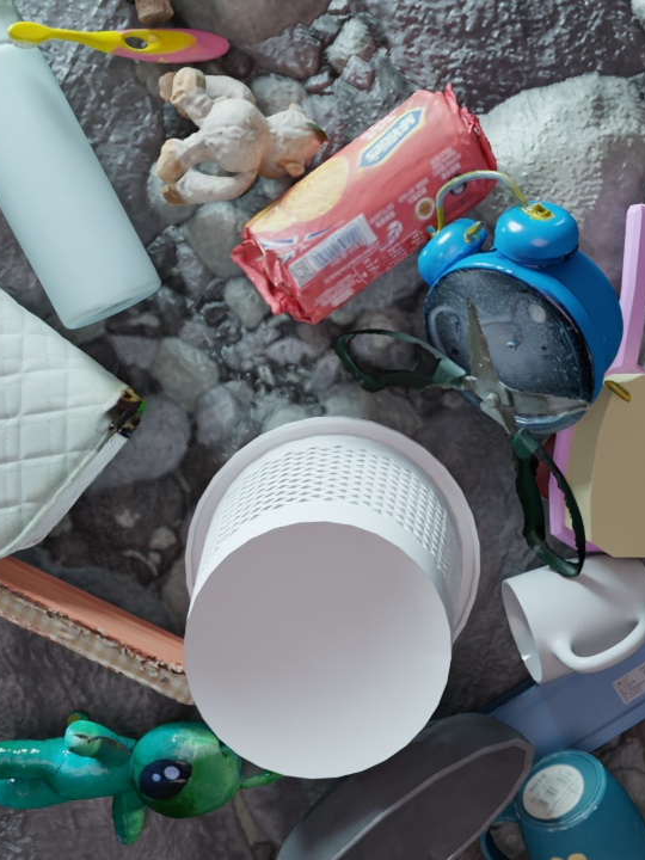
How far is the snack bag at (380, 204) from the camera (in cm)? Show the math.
Opposite edges: (255, 289), (479, 120)
Actual size ≈ 17.4 cm
Apparent size = sqrt((479 - 255)^2 + (289 - 120)^2) = 281 px
Focal length ≈ 1100 px
Distance from the camera = focal length * actual size / apparent size = 1100 * 17.4 / 281 = 68.1 cm
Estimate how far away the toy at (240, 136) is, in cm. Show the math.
Opposite edges: (165, 141), (326, 141)
Actual size ≈ 9.9 cm
Apparent size = 326 - 165 = 161 px
Distance from the camera = focal length * actual size / apparent size = 1100 * 9.9 / 161 = 67.6 cm
